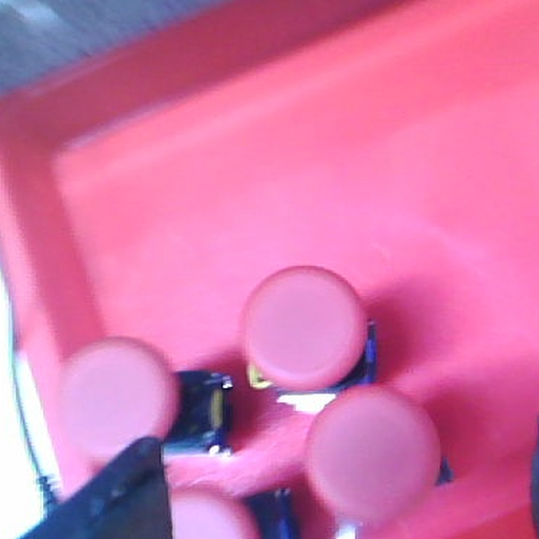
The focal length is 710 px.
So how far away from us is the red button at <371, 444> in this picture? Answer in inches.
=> 8
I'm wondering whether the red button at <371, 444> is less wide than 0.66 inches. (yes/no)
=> No.
